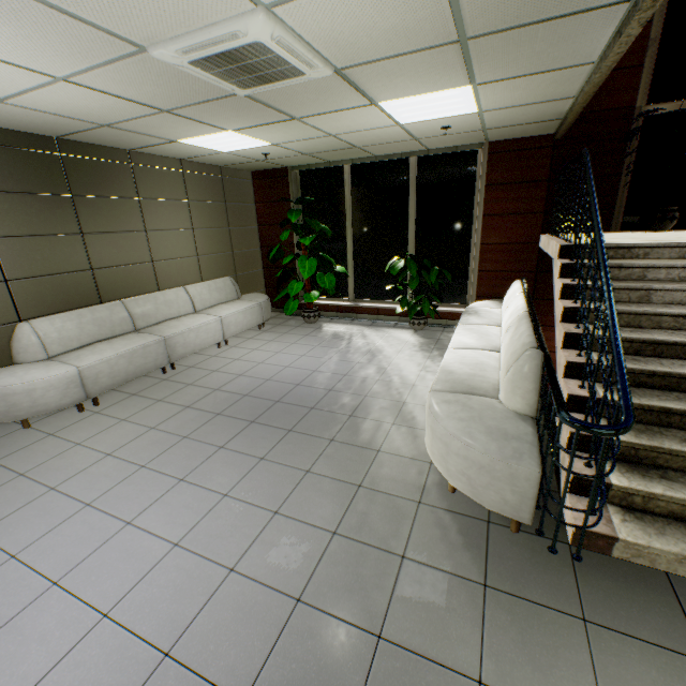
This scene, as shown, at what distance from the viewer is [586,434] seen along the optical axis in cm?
256

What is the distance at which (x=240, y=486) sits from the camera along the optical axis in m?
2.94

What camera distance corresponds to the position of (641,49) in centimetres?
483

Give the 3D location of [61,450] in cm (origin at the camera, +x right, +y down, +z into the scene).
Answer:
(-290, 111, 354)

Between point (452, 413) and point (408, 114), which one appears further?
point (408, 114)

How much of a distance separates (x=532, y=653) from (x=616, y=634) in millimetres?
485

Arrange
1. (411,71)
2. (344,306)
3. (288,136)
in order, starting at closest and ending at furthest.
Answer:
(411,71) < (288,136) < (344,306)

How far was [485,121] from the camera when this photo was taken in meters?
4.60

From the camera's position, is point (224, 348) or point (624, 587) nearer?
point (624, 587)

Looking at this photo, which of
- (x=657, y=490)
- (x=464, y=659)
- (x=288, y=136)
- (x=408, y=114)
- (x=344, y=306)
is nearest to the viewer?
(x=464, y=659)

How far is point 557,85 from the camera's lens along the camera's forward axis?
341cm

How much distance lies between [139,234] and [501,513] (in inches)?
244

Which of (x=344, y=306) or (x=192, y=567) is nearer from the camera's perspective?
(x=192, y=567)

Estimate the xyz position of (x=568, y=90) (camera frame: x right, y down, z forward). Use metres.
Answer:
(2.35, -2.63, 3.57)

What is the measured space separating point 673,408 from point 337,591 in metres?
2.71

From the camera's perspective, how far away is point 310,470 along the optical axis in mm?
3098

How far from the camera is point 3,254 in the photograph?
4.08m

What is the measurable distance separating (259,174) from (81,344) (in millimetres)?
5231

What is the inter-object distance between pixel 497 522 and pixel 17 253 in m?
5.89

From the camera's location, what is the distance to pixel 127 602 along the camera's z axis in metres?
2.05

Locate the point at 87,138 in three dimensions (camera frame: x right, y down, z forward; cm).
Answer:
(-339, -271, 455)

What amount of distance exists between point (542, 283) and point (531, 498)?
514cm

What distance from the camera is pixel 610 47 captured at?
2.58 meters
